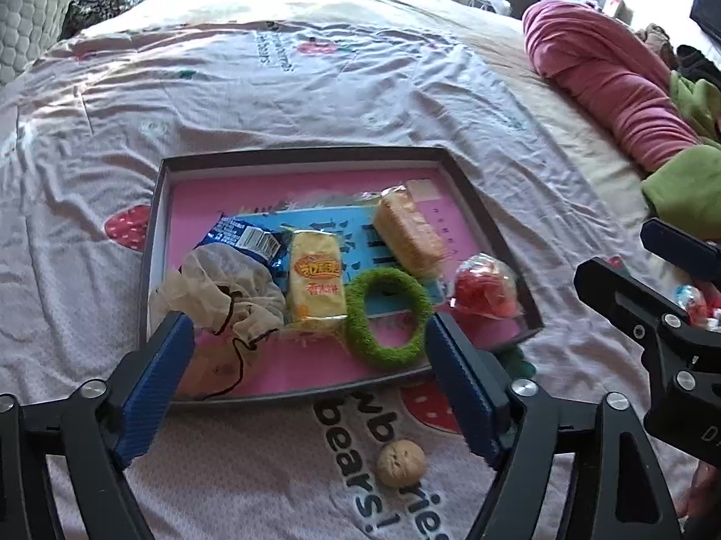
Q1. In the wrist camera's frame, what's the left/right, up/down and forward/back translation from the red sweet bag at (x=487, y=287) to the yellow rice-cake packet at (x=314, y=282)?
A1. Left 0.123 metres; up 0.004 metres; forward 0.022 metres.

Q2. With respect to the walnut at (x=401, y=461), where is the dark-rimmed tray at (x=307, y=156) in depth from the camera: farther or closer?
A2. Farther.

Q3. In the camera's frame, what displacement brings the blue snack packet at (x=243, y=238) to where the red sweet bag at (x=487, y=287) is? Give left/right, up/down and forward/back.
A3. Right 0.178 metres; down 0.034 metres; back 0.045 metres.

Q4. Ignoring left and right, is the bread packet at (x=407, y=230) up or down from the walnut at (x=401, y=461) in the picture?
A4. Up.

Q5. Against the red sweet bag at (x=487, y=287), is the dark-rimmed tray at (x=307, y=156) positioned right or left in this shot?
A5. Left.

Q6. If the walnut at (x=401, y=461) stays put, does the bread packet at (x=407, y=230) need a nudge closer to the camera or farther from the camera to meet it?
A6. Closer.

Q7. Keeping the blue snack packet at (x=243, y=238) where it is, which way must the walnut at (x=401, y=461) be moved to reach it, right or left?
A7. Left.

